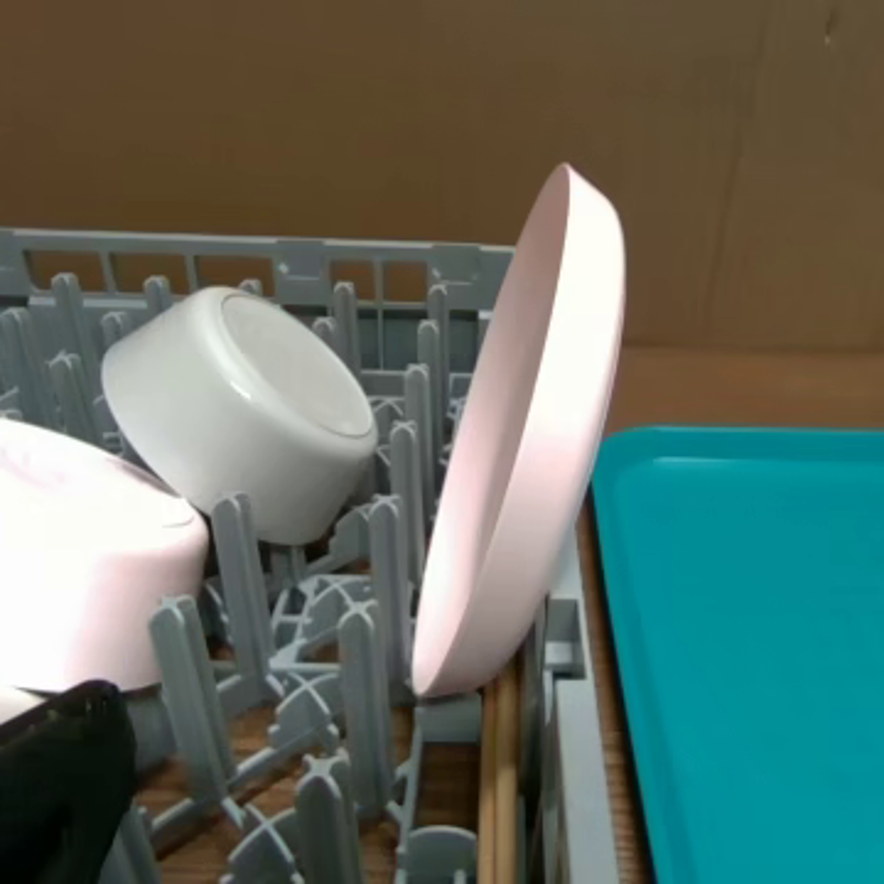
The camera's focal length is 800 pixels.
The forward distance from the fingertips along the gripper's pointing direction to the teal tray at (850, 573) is 248 mm.
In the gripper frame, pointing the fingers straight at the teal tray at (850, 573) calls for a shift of 162 mm to the right and 154 mm down.
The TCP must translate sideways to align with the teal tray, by 162 mm to the right.
